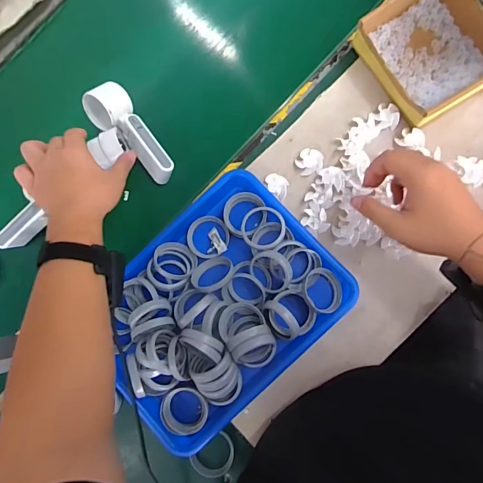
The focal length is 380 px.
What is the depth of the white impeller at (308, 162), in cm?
53.6
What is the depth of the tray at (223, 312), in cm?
51.3
